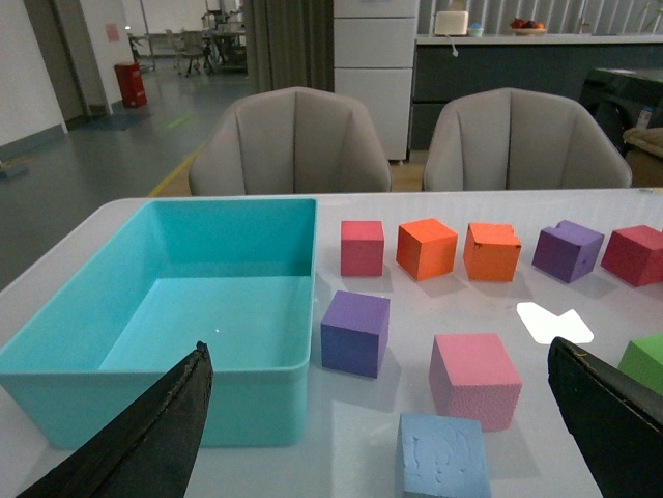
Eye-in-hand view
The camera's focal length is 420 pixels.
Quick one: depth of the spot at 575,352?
0.09 meters
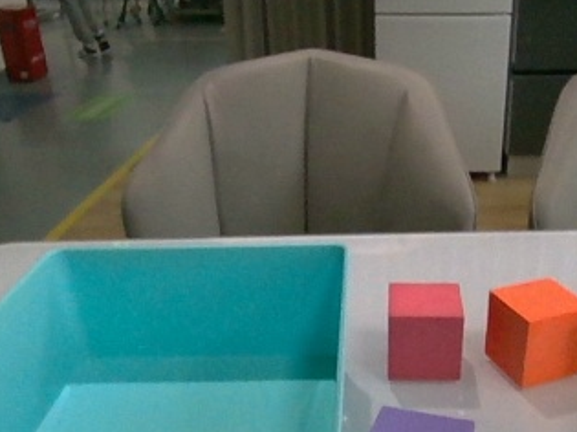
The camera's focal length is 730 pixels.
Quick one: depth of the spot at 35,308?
0.56 meters
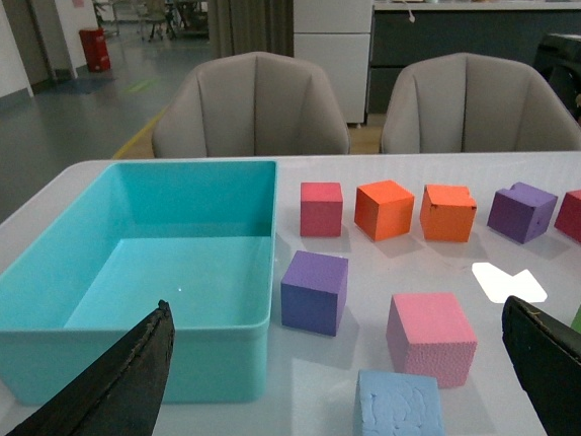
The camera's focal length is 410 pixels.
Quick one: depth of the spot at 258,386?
0.34 meters
